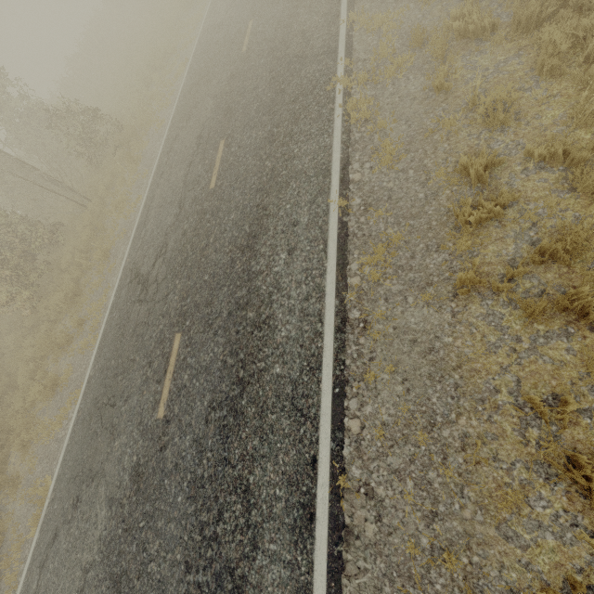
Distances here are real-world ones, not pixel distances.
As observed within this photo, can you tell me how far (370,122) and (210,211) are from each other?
437 centimetres

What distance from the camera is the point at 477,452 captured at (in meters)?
3.58

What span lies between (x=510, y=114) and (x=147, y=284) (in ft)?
28.3

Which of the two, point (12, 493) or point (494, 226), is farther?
point (12, 493)

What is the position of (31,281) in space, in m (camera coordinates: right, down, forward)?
(-9.84, -0.57, 10.99)

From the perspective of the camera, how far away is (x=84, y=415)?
7562 mm

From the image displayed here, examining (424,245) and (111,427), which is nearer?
(424,245)

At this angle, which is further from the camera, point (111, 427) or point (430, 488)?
point (111, 427)

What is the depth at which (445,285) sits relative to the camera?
14.6ft

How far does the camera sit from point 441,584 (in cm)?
334

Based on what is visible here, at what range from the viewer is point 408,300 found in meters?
4.64

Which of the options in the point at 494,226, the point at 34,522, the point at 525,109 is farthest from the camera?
the point at 34,522

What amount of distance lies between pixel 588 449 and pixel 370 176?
16.8 feet

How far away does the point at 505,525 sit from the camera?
128 inches

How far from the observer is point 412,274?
4758mm

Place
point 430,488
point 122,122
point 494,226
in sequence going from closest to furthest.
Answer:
point 430,488 < point 494,226 < point 122,122

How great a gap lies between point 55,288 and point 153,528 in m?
10.5

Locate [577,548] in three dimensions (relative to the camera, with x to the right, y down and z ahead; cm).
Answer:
(278, 249, 294)

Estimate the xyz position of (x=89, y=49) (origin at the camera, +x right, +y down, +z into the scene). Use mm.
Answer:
(-16097, -19194, 23047)

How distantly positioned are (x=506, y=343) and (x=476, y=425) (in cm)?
110

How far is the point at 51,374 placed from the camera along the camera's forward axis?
30.2ft

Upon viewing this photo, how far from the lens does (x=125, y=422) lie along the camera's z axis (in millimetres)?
6551

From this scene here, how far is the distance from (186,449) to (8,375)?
34.0ft
